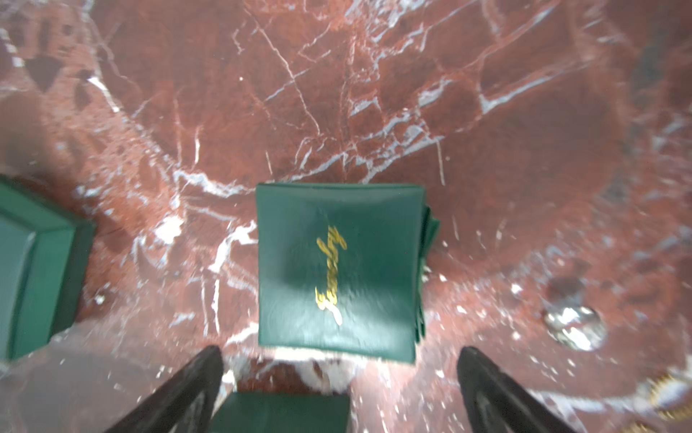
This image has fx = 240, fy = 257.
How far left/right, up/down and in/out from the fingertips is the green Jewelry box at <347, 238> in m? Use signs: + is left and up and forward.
-0.004, +0.025, +0.041
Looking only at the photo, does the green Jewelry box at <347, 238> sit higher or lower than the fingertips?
higher
